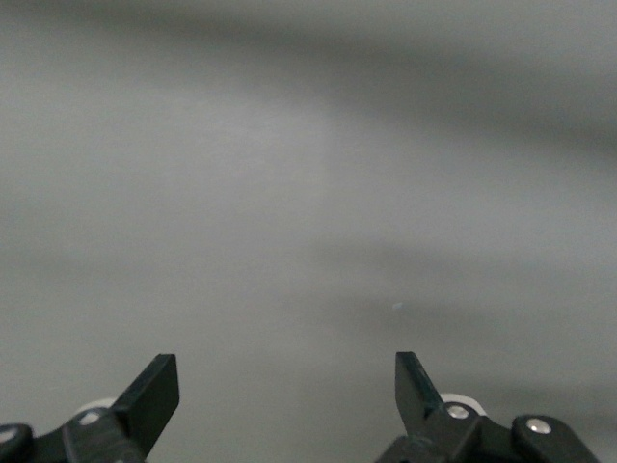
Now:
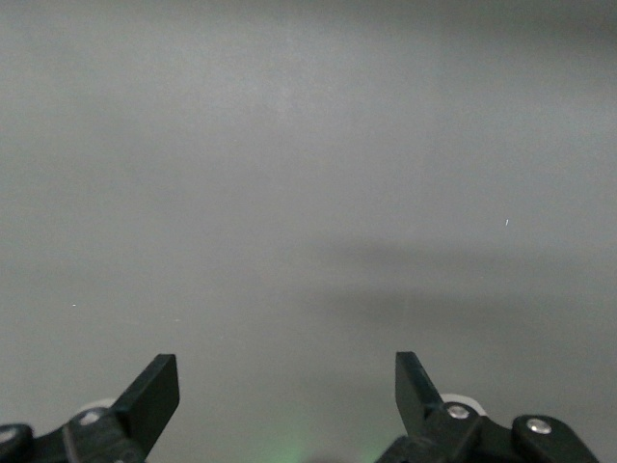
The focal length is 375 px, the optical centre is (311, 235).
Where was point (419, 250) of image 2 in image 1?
[307, 328]
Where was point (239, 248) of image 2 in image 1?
[121, 315]
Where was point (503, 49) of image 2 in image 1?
[390, 133]
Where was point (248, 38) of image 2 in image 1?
[133, 103]
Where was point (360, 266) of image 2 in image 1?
[245, 342]
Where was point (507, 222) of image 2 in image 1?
[396, 305]
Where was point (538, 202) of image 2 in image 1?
[427, 287]
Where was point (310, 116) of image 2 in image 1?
[196, 186]
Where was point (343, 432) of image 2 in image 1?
out of view
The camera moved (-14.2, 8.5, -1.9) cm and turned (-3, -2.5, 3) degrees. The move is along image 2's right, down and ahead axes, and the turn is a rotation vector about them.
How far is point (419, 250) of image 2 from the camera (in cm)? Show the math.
Match in image 1: (307, 328)
Lens distortion: small
With the camera's turn undone = (307, 328) rotated by (3, 2.5, -3) degrees = (328, 307)
Shift in x = 328 - 419 = -91 px
Pixels from centre = 328 - 311 = 17 px
Depth = (focal length * move right - pixels from centre * move ahead) / shift = (375 * (-14.2) - 17 * (-1.9)) / (-91) = (-5325 - (-32.3)) / (-91) = -5292.7 / (-91) = 58.2 cm
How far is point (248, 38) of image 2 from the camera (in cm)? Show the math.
Match in image 1: (133, 103)
Lens distortion: small
With the camera's turn undone = (133, 103) rotated by (3, 2.5, -3) degrees = (142, 93)
Shift in x = 142 - 248 = -106 px
Pixels from centre = 142 - 311 = -169 px
Depth = (focal length * move right - pixels from centre * move ahead) / shift = (375 * (-14.2) - (-169) * (-1.9)) / (-106) = (-5325 - 321.1) / (-106) = -5646.1 / (-106) = 53.3 cm
